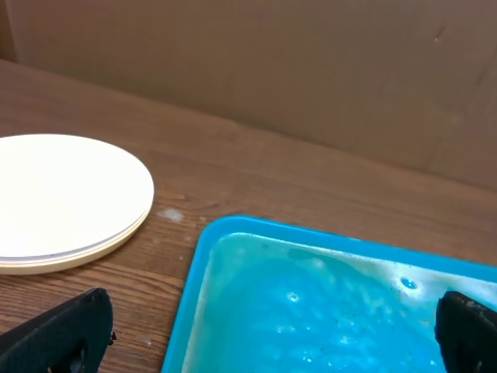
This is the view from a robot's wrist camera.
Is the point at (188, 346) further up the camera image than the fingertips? No
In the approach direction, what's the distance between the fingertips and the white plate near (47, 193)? Roughly 21.9cm
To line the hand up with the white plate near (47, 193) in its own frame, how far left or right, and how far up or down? 22.3cm to the left, 7.6cm down
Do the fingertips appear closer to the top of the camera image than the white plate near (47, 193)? No
